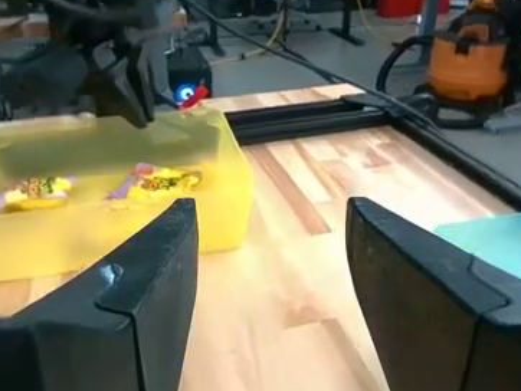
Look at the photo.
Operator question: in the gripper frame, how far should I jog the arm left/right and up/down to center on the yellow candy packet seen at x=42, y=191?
Left: 208 mm / down: 155 mm

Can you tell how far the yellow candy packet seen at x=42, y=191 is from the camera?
470 mm

